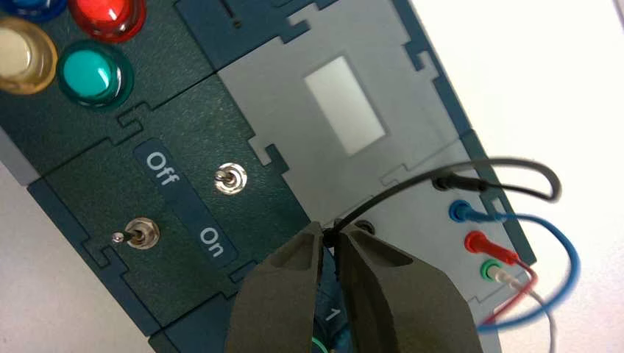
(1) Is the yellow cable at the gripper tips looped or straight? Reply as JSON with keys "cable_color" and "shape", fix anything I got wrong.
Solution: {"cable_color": "black, not yellow", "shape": "looped"}
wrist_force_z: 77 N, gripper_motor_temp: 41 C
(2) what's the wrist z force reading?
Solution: 77 N
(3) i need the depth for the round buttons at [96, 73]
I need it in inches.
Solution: 6in
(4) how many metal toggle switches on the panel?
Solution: There are two metal toggle switches.
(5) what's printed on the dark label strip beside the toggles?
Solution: "Off" and "On" in white
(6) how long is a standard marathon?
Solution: A standard marathon is about 42.2 km long.
